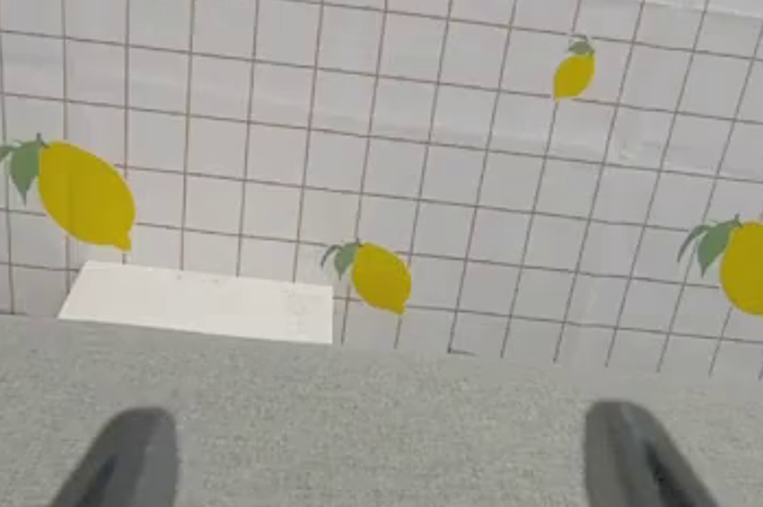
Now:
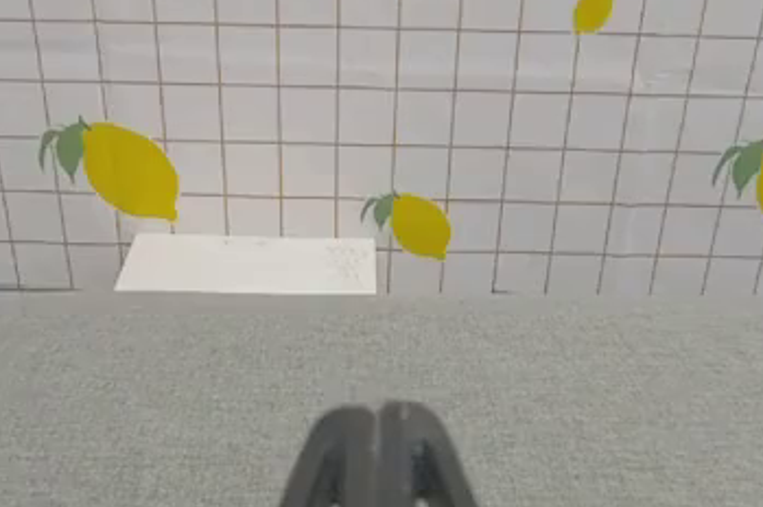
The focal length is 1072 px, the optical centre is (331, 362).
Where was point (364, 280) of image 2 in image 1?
[318, 328]
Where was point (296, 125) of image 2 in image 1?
[262, 164]
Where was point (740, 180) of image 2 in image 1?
[704, 259]
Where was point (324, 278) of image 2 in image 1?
[278, 323]
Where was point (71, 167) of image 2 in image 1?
[23, 185]
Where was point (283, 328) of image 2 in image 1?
[251, 375]
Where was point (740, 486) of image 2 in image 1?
out of view
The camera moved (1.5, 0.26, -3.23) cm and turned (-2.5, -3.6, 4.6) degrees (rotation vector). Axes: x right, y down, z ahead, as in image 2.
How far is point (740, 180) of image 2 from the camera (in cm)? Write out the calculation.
Match in image 1: (704, 259)
Lens distortion: small
With the camera's turn undone = (704, 259) rotated by (2.5, 3.6, -4.6) degrees = (772, 175)
Parallax in x = 772 − 740 = 32 px
Pixels from centre = 772 − 331 = 441 px
Depth = (focal length × move right − pixels from centre × move ahead) ÷ parallax = (1072 × 1.5 − 441 × (-3.23)) ÷ 32 = (1608 − (-1424.43)) ÷ 32 = 3032.43 ÷ 32 = 94.8 cm
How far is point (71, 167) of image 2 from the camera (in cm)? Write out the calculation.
Match in image 1: (23, 185)
Lens distortion: small
With the camera's turn undone = (23, 185) rotated by (2.5, 3.6, -4.6) degrees = (78, 162)
Parallax in x = 78 − 71 = 7 px, too small to triangulate
Depth by eye ≈ 95.6 cm
